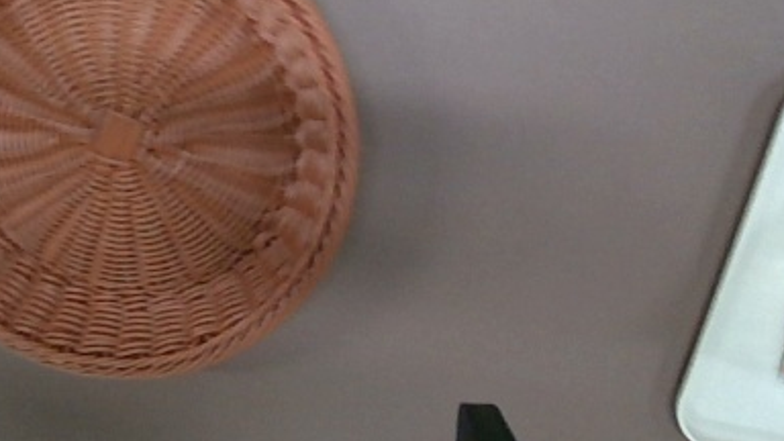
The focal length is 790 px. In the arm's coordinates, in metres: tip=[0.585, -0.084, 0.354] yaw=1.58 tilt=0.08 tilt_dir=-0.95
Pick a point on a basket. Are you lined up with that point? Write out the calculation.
Basket: at (111, 131)
Where the gripper would land: (301, 133)
Offset right in the image ≈ -0.122 m
Offset up in the image ≈ -0.001 m
Image right, in the arm's axes = (cos(yaw), sin(yaw)) = (cos(1.58), sin(1.58)) = (-0.009, 1.000)
Image up, in the arm's axes = (-sin(yaw), cos(yaw)) = (-1.000, -0.009)
Move = offset right * image right + offset up * image up = -0.122 * (-0.009, 1.000) + (-0.001) * (-1.000, -0.009) = (0.002, -0.122) m
New position = tip + move = (0.585, -0.084) + (0.002, -0.122) = (0.587, -0.206) m
Length of the move = sqrt(0.002^2 + (-0.122)^2) = 0.122 m
Lined up (within 0.02 m)? 0.122 >= 0.02, so no
